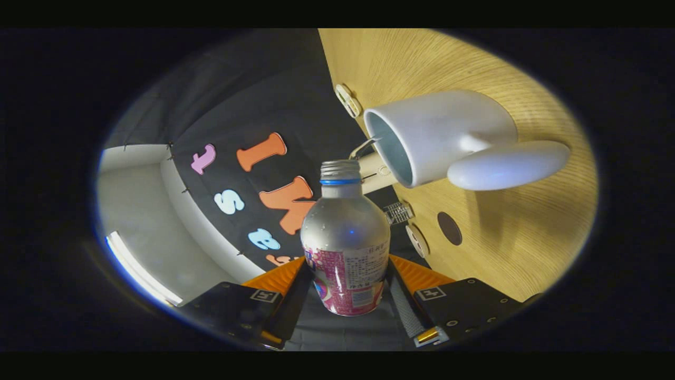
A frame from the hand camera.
Of the two, the point at (x=305, y=159) and the point at (x=233, y=258), which one is farther back?
The point at (x=233, y=258).
Report the depth value at the point at (x=274, y=96).
530 mm.
How far into the scene is the point at (x=301, y=155), counting from the camera?
654 mm.
What distance separates the point at (x=331, y=255) from the camera?
99 mm.
Tell me the distance between the camera and the point at (x=310, y=179).
697 mm.
What's the distance between the point at (x=305, y=159) and the point at (x=233, y=258)?
1151 mm.
Looking at this photo, what's the depth of the point at (x=264, y=121)?
588 mm.
